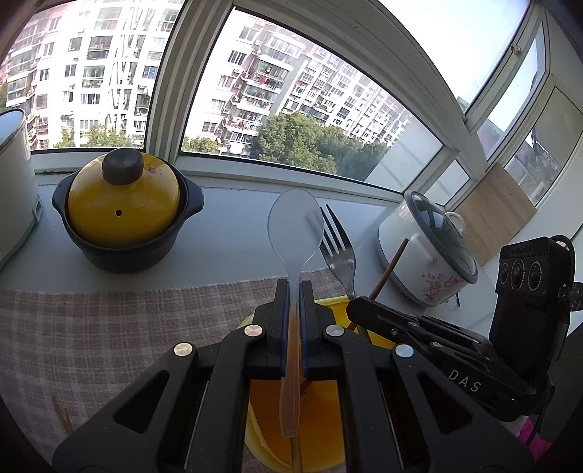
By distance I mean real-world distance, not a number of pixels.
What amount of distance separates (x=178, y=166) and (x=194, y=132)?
0.067 meters

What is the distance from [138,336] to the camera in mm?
180

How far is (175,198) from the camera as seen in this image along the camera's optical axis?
23.1 centimetres

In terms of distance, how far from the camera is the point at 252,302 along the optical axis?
0.281 m

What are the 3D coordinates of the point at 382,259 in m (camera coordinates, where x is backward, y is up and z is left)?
(-0.467, -0.066, -0.200)

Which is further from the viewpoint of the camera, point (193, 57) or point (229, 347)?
point (193, 57)

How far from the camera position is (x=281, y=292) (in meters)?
0.106

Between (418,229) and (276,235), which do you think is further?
(418,229)

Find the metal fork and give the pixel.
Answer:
[337,247]

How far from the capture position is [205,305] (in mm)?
248

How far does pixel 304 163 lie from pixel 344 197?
16.3 cm

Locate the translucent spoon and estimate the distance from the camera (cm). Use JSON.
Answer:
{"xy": [296, 222], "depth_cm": 14.6}

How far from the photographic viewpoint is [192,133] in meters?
0.357

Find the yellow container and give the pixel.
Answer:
(330, 429)

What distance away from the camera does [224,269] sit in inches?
11.68

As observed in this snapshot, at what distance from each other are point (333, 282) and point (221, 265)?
18.8 centimetres

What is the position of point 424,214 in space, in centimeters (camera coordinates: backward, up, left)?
(-43.1, 3.3, -28.9)

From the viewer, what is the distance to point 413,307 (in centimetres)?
43.7

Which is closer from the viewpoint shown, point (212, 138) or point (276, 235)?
point (276, 235)

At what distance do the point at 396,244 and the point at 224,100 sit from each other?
0.430m
